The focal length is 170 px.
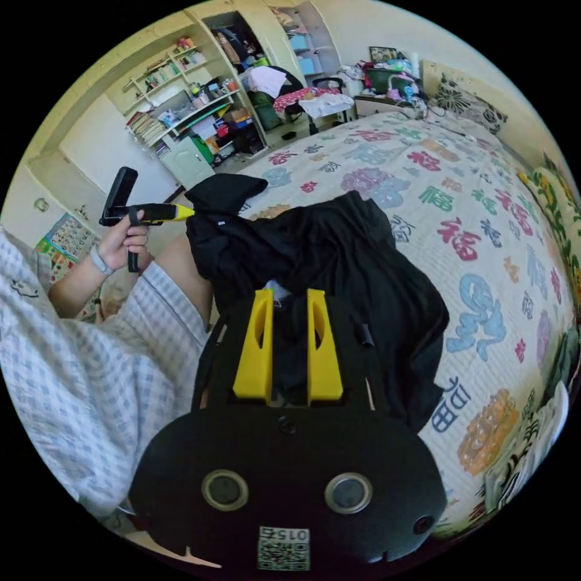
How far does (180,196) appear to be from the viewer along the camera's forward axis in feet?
6.80

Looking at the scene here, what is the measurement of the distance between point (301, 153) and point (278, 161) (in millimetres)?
105

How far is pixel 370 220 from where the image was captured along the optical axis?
352 mm

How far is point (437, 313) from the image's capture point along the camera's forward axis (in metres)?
0.23

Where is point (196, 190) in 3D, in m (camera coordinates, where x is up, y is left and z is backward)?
(0.424, 0.388, -0.548)

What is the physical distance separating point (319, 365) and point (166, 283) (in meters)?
0.38

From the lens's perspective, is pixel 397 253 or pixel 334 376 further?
pixel 397 253

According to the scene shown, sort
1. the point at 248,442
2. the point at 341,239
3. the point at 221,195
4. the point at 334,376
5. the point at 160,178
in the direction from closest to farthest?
the point at 248,442
the point at 334,376
the point at 341,239
the point at 221,195
the point at 160,178

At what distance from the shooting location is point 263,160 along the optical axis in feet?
2.10

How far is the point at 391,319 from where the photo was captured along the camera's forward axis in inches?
10.68

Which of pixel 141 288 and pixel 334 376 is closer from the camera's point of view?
pixel 334 376

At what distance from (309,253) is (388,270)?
168mm

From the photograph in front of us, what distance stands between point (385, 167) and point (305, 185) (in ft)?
0.90

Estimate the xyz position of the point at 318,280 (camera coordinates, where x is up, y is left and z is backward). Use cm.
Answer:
(3.3, -5.0, -33.8)

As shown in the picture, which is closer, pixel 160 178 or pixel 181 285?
pixel 181 285

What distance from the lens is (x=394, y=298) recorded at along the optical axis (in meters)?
0.28

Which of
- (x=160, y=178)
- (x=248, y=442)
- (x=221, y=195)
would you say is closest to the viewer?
(x=248, y=442)

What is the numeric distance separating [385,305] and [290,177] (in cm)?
52.5

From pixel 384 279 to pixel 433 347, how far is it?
15.5 cm

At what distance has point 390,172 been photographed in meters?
0.40

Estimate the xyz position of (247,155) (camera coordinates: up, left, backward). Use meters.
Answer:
(1.889, 0.607, -1.799)

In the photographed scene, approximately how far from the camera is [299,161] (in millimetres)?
547

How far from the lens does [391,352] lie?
0.25 m
